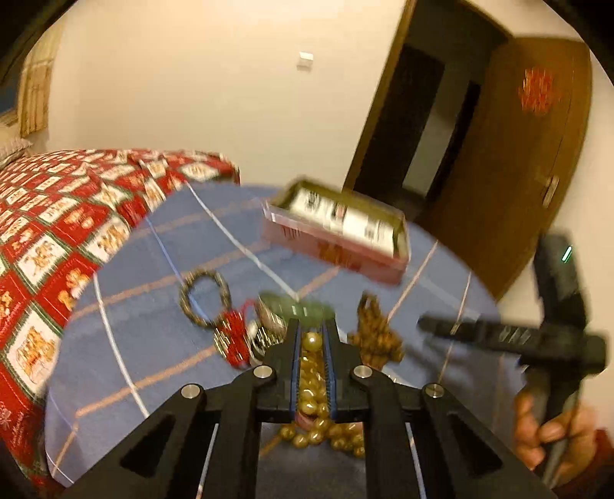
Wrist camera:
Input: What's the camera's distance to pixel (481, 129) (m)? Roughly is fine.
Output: 1.12 m.
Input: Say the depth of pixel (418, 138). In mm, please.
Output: It's 2564 mm away.
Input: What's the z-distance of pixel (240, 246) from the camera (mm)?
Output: About 287 mm.
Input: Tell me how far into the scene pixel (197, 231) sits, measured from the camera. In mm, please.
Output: Close to 281 mm.
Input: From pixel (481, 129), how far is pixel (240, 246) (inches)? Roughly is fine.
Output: About 71 in, straight-line.
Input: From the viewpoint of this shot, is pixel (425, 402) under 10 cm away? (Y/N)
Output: Y
